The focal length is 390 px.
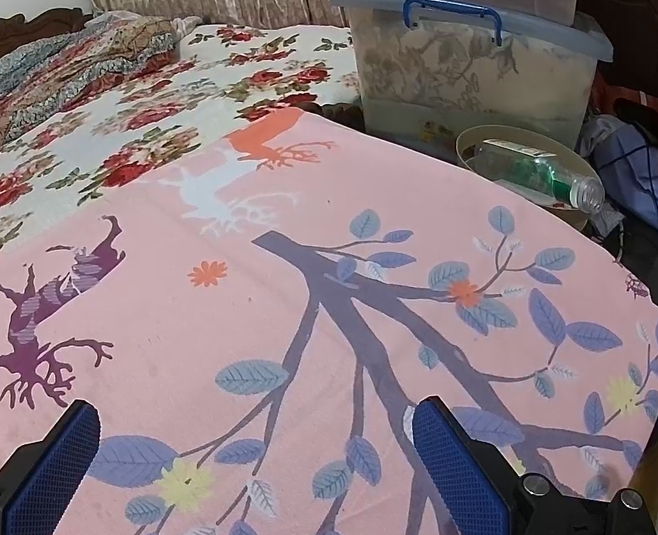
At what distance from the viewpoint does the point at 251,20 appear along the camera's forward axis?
142.0 cm

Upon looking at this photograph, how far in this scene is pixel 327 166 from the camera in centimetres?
44.4

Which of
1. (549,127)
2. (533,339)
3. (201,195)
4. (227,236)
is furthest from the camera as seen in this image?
(549,127)

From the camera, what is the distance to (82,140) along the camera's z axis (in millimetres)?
826

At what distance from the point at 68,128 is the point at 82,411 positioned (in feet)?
3.95

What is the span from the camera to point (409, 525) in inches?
6.72

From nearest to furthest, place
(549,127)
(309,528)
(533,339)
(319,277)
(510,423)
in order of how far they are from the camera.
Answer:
(309,528)
(510,423)
(533,339)
(319,277)
(549,127)

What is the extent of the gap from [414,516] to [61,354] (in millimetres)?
281

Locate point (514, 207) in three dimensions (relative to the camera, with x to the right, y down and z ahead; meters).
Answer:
(0.190, -0.062, 0.363)

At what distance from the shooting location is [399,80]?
0.62 m

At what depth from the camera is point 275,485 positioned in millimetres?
188

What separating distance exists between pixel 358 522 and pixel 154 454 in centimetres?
12.6

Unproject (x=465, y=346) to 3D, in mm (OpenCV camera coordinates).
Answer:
(95, 51, 254)

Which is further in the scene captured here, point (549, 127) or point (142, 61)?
point (142, 61)

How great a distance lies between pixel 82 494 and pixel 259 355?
0.15 m

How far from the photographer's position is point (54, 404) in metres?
0.22

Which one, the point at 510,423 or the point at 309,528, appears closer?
the point at 309,528

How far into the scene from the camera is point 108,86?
118.1cm

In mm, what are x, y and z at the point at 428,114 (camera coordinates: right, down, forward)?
(182, -265, 635)

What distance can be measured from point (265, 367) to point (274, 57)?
3.749 ft

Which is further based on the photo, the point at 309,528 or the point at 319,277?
the point at 319,277

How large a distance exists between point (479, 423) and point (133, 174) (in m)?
0.65

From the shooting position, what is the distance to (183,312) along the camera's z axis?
11.16 inches
